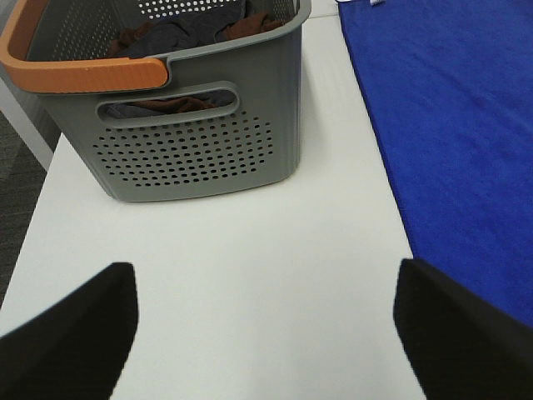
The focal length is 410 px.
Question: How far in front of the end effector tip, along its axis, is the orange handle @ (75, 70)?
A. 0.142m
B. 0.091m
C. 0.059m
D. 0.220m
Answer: D

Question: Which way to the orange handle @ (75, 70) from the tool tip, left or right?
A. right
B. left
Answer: B

